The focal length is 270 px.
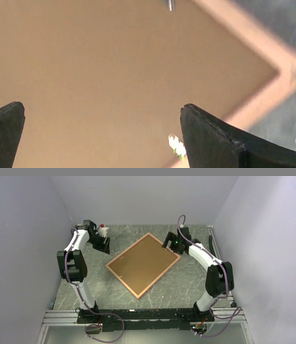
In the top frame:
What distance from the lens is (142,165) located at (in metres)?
0.300

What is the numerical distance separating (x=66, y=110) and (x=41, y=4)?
0.419ft

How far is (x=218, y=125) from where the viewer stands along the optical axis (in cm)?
10.9

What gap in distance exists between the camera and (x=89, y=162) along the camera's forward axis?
0.325 m

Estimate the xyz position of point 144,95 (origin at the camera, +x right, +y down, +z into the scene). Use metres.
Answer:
(-0.004, 0.012, 0.279)

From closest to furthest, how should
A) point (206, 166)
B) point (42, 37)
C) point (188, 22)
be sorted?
point (206, 166)
point (188, 22)
point (42, 37)

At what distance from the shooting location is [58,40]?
0.298 metres

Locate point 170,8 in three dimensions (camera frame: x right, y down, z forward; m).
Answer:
(0.020, -0.069, 0.249)

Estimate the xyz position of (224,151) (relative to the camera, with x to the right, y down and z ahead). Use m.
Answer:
(0.025, 0.022, 0.095)

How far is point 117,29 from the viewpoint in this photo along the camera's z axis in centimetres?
27.1

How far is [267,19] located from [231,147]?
0.553 feet

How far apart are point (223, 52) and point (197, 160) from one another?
141 mm

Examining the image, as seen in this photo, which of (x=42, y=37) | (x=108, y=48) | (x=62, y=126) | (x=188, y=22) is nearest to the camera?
(x=188, y=22)

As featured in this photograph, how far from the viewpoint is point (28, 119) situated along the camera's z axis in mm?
344

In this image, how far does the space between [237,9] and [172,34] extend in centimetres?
5.8

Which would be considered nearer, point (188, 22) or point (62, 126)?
point (188, 22)

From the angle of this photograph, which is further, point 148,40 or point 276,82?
point 148,40

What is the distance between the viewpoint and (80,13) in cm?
28.1

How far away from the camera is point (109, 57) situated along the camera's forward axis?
28.1 centimetres

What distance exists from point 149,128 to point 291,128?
0.125m

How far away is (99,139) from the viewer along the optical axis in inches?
12.26

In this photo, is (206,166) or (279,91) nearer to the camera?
(206,166)

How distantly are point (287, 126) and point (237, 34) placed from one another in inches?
3.39
